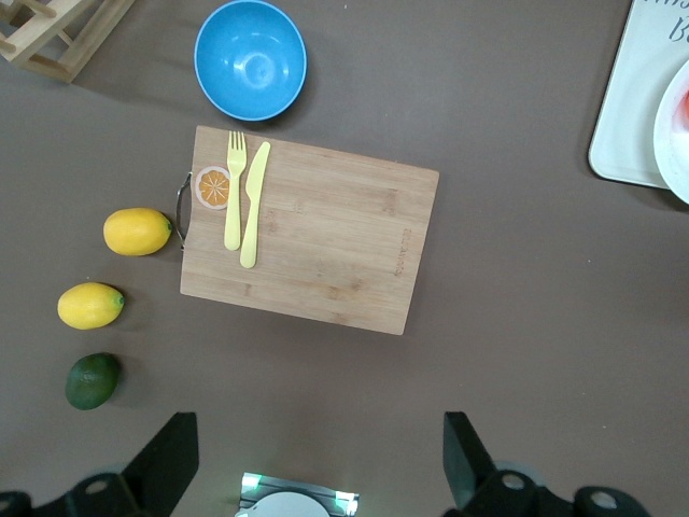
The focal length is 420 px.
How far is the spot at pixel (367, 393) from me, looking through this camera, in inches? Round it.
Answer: 25
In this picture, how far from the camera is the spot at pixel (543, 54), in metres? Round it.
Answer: 0.53
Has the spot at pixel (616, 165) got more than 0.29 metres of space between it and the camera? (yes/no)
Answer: Yes.
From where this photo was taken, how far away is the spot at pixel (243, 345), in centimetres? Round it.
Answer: 63
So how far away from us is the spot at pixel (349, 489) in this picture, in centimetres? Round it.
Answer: 68
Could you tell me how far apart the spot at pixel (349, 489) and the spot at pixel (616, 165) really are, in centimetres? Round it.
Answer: 63
